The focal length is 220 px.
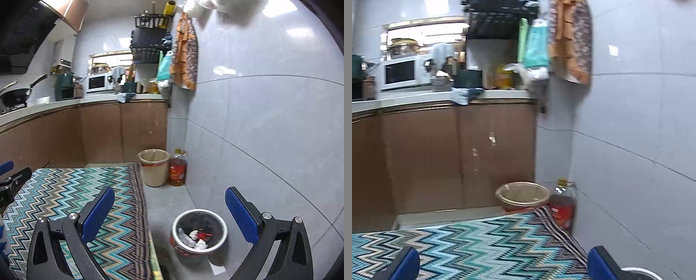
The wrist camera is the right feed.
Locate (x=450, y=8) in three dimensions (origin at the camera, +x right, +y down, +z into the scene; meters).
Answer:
(-0.576, -1.160, 1.570)

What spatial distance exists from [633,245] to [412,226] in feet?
4.068

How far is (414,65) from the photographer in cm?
150.6

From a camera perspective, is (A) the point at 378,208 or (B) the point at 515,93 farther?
(B) the point at 515,93

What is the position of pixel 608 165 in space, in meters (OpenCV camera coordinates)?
(0.372, 0.101, 0.917)

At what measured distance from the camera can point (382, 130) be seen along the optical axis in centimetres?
106.0

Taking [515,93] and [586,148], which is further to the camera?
[515,93]

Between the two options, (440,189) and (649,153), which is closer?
(649,153)

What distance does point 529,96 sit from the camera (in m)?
1.280

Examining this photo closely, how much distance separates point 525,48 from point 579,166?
27.12 inches

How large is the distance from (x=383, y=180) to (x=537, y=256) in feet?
3.312

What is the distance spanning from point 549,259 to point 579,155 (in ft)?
2.687

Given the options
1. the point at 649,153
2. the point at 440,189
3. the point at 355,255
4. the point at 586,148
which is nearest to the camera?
the point at 355,255

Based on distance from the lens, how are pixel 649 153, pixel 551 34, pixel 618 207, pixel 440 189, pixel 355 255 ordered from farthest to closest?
pixel 440 189 > pixel 551 34 > pixel 618 207 > pixel 649 153 > pixel 355 255

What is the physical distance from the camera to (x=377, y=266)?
307 mm

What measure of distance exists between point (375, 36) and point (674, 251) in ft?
7.439

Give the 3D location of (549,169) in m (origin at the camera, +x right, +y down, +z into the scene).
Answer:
(0.147, 0.162, 1.230)

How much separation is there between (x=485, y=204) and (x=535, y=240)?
3.134ft

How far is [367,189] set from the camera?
2.569 ft

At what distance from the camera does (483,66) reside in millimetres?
1715

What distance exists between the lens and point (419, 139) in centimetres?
114.0

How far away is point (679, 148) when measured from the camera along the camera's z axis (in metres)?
0.558

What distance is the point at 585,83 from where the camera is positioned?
101.9 centimetres
